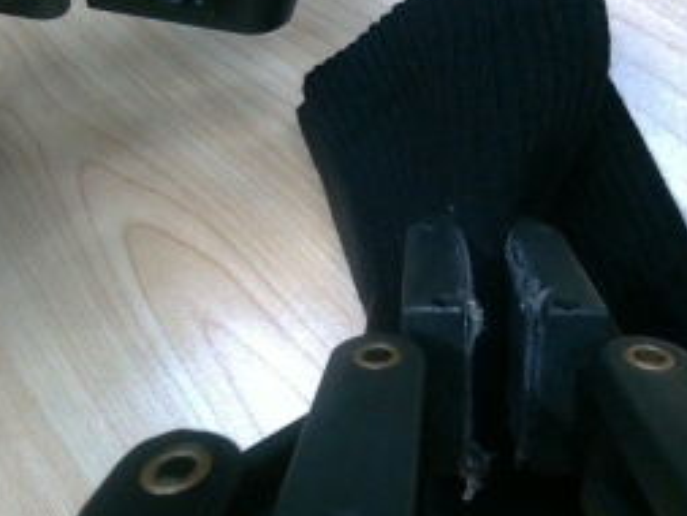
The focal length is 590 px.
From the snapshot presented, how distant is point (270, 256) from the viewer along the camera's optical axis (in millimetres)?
154

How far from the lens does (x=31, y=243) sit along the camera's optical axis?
18.2 cm

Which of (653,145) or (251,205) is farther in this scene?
(251,205)

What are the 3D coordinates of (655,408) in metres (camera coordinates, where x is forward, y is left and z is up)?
(0.058, -0.033, -0.016)

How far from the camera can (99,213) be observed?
0.18 m

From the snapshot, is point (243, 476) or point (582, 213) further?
point (582, 213)

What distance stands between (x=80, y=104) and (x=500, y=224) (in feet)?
0.49

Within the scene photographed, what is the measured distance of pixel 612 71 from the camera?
136 millimetres

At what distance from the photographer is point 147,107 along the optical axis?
18.3 centimetres

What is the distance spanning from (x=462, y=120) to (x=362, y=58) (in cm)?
3.6

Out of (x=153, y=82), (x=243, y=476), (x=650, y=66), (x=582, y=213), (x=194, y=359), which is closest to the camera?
(x=243, y=476)

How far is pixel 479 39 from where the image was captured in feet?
0.35

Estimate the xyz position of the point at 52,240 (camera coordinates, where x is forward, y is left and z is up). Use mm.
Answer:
(180, 82, 5)

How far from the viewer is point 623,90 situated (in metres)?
0.13

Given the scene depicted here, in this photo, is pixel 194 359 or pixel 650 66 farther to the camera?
pixel 194 359

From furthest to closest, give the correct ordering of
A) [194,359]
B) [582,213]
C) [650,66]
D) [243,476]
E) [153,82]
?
[153,82]
[194,359]
[650,66]
[582,213]
[243,476]

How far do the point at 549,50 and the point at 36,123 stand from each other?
16.3cm

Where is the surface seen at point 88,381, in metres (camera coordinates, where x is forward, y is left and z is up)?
(0.162, 0.065, -0.032)

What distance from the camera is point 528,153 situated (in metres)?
0.10

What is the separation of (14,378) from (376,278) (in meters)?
0.11

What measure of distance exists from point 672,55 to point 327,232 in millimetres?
95

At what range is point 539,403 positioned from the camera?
0.254ft

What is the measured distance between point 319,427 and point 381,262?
5.4cm
